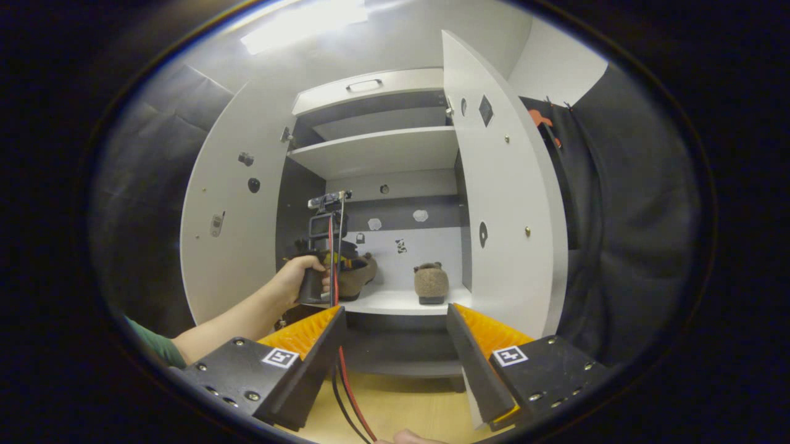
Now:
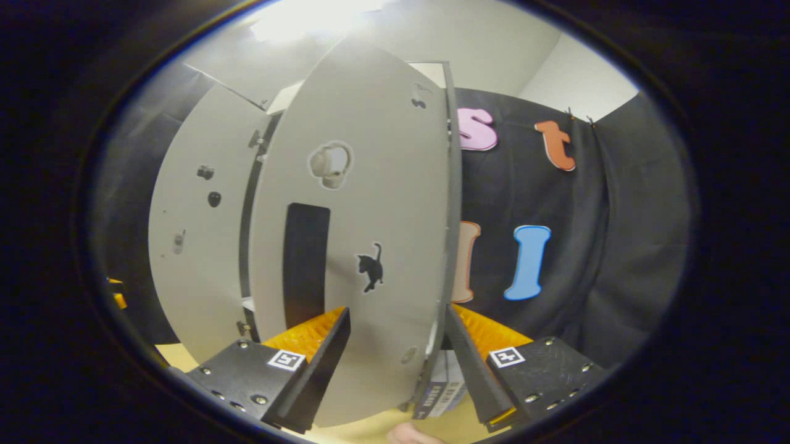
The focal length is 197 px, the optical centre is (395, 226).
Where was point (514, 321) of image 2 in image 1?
hidden
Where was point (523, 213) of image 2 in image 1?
hidden
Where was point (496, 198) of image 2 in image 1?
hidden
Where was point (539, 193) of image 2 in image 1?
hidden
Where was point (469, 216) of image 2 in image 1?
hidden
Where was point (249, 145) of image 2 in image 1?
[281, 140]
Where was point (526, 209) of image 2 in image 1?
hidden
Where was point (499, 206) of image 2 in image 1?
hidden
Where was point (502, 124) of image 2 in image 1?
hidden
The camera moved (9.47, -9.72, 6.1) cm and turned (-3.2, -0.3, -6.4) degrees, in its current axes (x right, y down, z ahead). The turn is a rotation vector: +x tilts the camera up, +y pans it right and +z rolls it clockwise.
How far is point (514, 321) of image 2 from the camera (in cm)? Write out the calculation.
Same point in image 1: hidden, so can't triangulate
Depth ~ 59.0 cm
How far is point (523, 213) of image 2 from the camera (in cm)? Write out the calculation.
Same point in image 1: hidden, so can't triangulate
Depth ~ 59.6 cm
